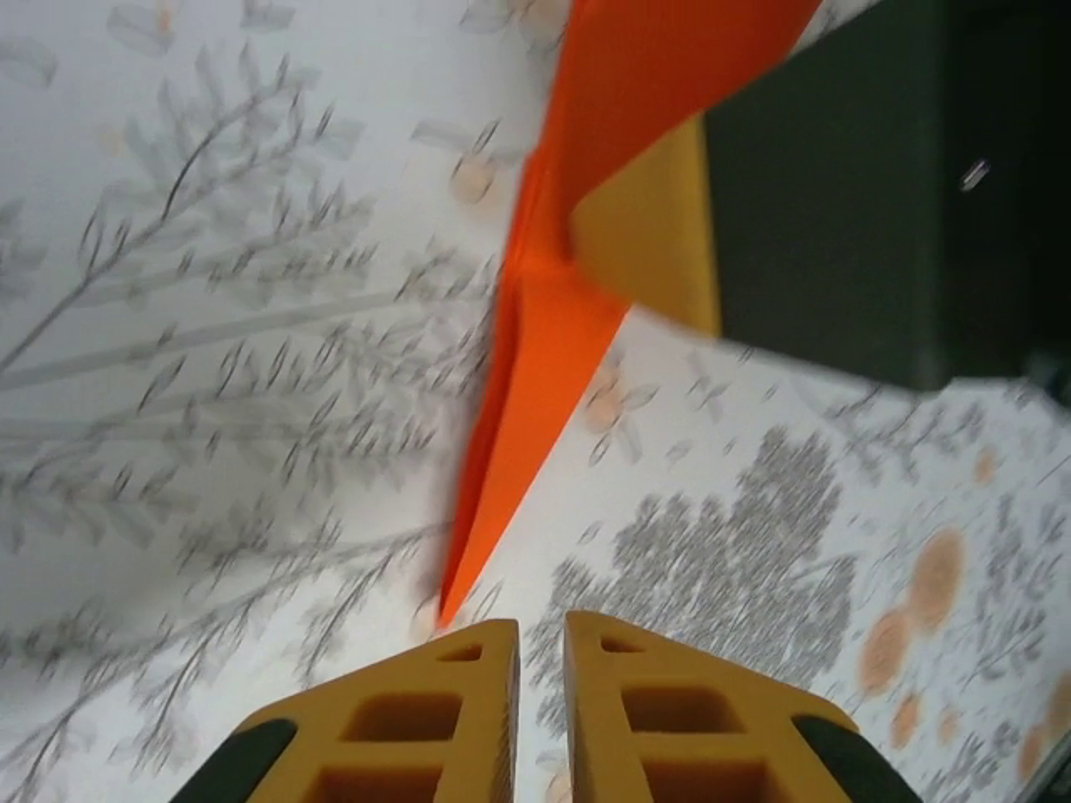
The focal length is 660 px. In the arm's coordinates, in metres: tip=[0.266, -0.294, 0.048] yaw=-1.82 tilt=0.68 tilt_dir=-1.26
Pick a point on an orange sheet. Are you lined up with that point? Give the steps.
Orange sheet: at (645, 62)
Where the gripper would land if lowered vertically: (418, 563)
Gap right in the picture ≈ 0.059 m
Gap up in the picture ≈ 0.105 m
Picture right, in the arm's axes = (cos(yaw), sin(yaw)) = (cos(-1.82), sin(-1.82)) = (-0.247, -0.969)
Picture up, in the arm's axes = (-sin(yaw), cos(yaw)) = (0.969, -0.247)
Move = gap right × picture right + gap up × picture up = 0.059 × (-0.247, -0.969) + 0.105 × (0.969, -0.247) = (0.087, -0.083) m
New position = tip + move = (0.266, -0.294) + (0.087, -0.083) = (0.353, -0.377) m
Distance to move = √(0.087² + (-0.083)²) = 0.120 m
Lined up (within 0.02 m)? 0.120 ≥ 0.02, so no
